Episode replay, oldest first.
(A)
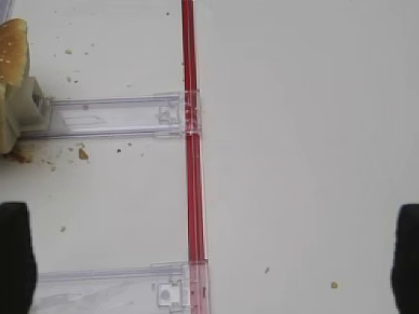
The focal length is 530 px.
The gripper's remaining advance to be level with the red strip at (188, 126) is twenty-six centimetres.
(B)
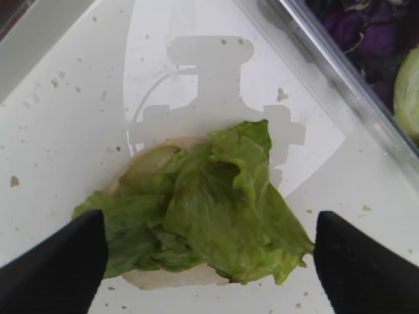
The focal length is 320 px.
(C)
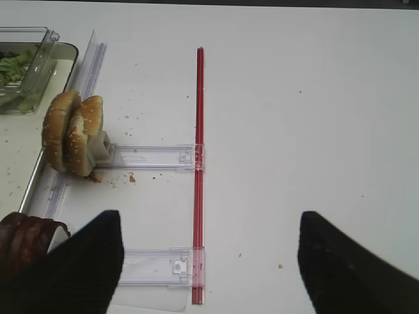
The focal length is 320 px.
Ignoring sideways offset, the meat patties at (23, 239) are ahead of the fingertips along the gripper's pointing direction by thirteen centimetres.
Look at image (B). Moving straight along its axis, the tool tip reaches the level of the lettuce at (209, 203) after two centimetres.
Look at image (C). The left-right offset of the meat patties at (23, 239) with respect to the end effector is sixteen centimetres to the left.
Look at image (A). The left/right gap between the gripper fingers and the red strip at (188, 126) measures two centimetres to the left.
